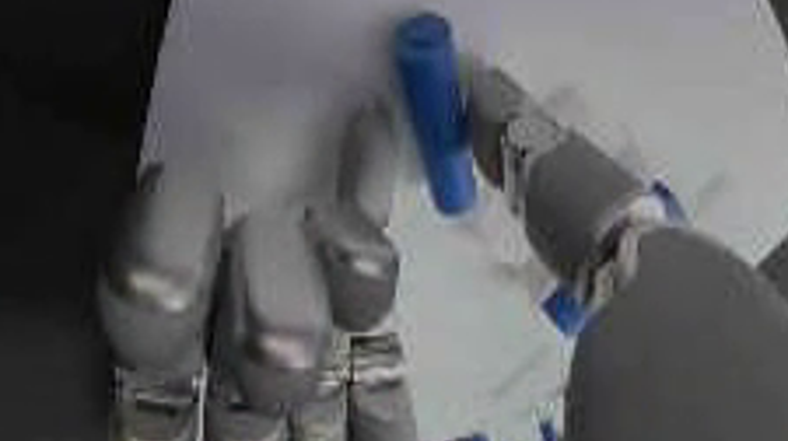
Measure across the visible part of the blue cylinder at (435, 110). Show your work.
Real size ≈ 5.1 cm
Opposite edges: (417, 15), (455, 214)
Size in pixels = √((455 − 417)² + (214 − 15)²) = 203 px
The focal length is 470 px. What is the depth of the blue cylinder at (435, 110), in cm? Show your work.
Depth = focal length × real size / size in pixels = 470 × 5.1 / 203 = 11.8 cm
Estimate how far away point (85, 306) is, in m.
0.144
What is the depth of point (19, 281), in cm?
12.5
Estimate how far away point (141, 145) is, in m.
0.115
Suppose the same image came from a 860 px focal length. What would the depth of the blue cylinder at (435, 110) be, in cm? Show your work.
Depth = focal length × real size / size in pixels = 860 × 5.1 / 203 = 21.6 cm
